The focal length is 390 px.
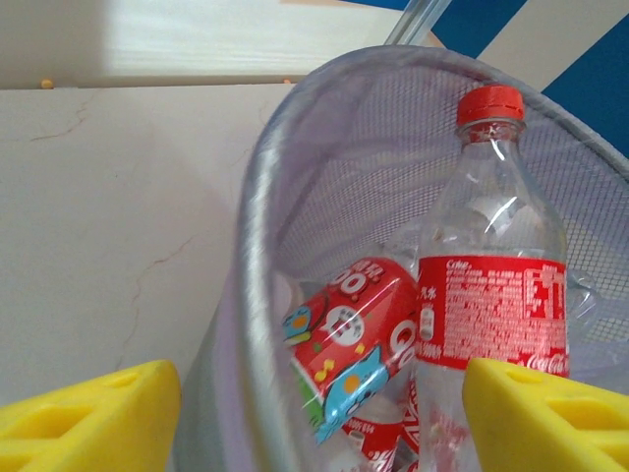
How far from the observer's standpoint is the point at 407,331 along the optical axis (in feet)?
0.637

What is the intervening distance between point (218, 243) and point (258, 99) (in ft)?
0.830

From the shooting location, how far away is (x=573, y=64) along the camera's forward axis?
0.509 m

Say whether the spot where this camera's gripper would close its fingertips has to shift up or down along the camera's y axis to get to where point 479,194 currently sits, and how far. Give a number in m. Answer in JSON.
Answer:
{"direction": "up", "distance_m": 0.054}

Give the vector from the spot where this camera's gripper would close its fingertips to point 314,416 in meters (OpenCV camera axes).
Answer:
(-0.002, 0.047, 0.080)

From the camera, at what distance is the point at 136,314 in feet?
1.080

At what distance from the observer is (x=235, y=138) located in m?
0.491

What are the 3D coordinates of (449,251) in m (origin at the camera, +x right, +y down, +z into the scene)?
(0.058, 0.007, 0.166)

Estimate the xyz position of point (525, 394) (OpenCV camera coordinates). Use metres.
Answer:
(0.039, 0.030, 0.071)

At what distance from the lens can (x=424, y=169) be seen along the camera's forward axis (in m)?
0.251

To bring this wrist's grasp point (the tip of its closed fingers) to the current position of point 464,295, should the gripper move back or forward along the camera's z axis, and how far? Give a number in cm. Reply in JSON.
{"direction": "forward", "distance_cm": 6.4}

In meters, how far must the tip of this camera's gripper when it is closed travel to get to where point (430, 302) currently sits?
0.091

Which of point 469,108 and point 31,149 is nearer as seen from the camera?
point 469,108

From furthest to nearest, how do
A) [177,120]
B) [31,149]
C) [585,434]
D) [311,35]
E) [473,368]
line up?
[311,35]
[177,120]
[31,149]
[473,368]
[585,434]

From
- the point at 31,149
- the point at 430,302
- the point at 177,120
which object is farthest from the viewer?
the point at 177,120

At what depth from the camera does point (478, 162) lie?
0.184 m

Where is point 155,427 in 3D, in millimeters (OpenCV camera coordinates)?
(-34, 41, 81)

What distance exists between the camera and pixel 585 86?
1.661 ft

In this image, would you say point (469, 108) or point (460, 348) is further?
point (469, 108)

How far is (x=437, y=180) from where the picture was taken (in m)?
0.257

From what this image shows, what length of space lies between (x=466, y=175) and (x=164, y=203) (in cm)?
31.2

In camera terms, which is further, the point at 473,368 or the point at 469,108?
the point at 469,108

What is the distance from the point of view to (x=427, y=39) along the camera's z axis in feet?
2.119

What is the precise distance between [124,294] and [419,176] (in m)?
0.263

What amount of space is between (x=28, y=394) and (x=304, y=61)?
54.6 centimetres

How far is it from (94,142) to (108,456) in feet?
1.345

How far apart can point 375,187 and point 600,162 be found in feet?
0.442
